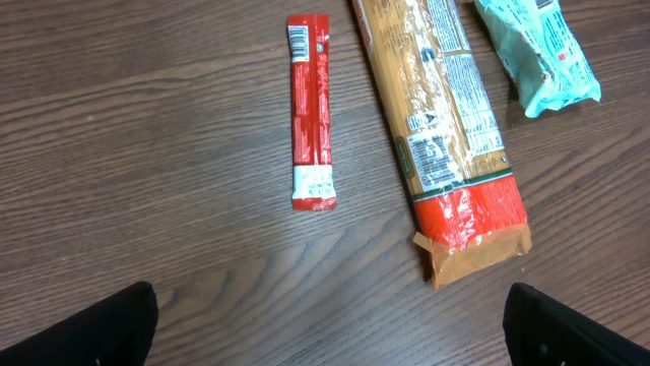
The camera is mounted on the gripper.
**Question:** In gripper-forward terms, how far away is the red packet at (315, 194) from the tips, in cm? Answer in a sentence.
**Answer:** Along the tool axis, the red packet at (315, 194) sits beyond the tool tip by 15.0cm.

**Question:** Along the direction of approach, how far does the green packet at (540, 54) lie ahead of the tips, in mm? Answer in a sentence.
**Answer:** In the pointing direction, the distance still to close between the jaws and the green packet at (540, 54) is 214mm.

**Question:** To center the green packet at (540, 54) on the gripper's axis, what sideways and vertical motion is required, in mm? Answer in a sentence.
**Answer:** To line the gripper up with the green packet at (540, 54) in its own frame, it should move 174mm to the right and 50mm up.

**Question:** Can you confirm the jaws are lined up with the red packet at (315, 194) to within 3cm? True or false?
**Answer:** False

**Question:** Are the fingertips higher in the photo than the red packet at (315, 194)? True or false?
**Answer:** False.

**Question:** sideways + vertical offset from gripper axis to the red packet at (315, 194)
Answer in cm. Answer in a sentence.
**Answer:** Aligning the claw with the red packet at (315, 194) in the gripper's frame takes 0.8cm to the left and 4.5cm down.

